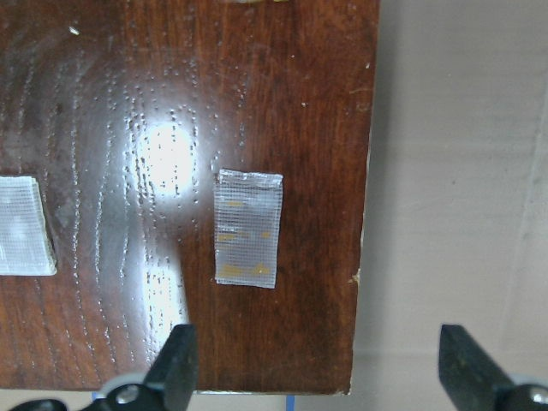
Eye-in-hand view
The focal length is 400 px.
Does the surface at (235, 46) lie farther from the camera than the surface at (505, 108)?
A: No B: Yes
A
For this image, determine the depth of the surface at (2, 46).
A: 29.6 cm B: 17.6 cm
B
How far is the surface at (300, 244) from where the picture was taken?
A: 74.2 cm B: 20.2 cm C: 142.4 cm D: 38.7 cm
B
